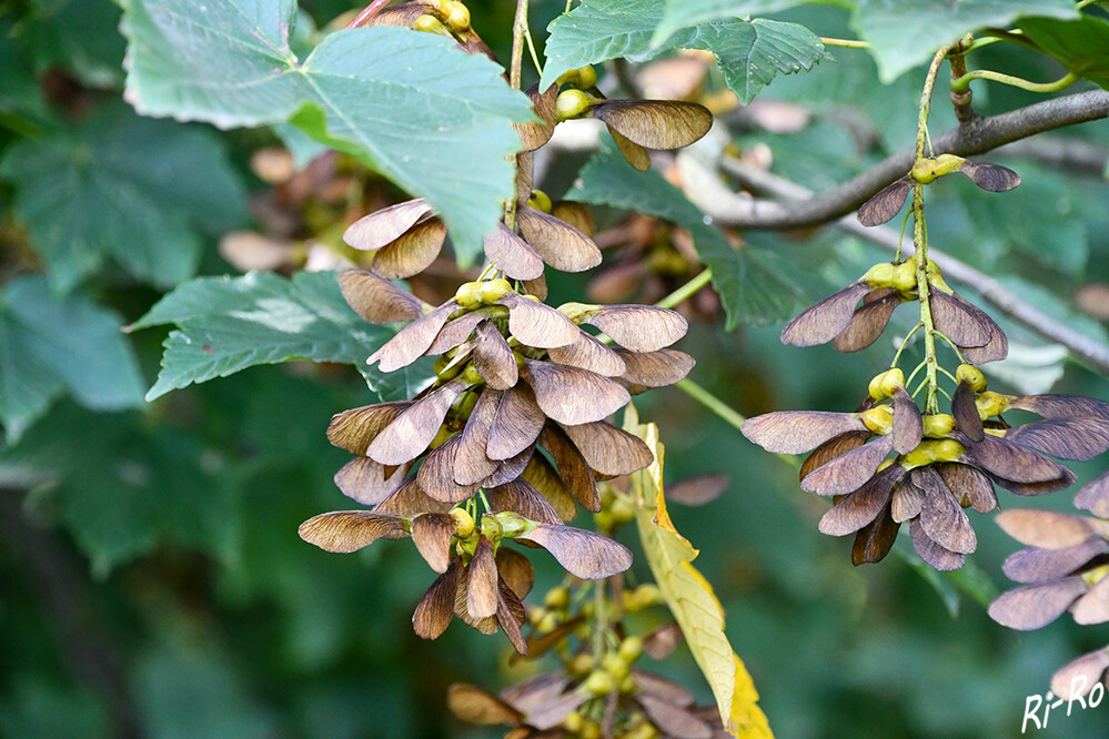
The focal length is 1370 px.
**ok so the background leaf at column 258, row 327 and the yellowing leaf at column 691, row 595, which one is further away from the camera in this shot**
background leaf

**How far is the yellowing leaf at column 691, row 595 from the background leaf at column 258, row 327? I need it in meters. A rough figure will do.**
0.14

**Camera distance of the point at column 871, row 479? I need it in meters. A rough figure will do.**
0.29

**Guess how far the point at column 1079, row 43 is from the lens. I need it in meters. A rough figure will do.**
0.29

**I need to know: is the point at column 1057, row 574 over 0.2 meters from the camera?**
yes

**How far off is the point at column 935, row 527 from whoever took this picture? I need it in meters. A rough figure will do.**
0.28

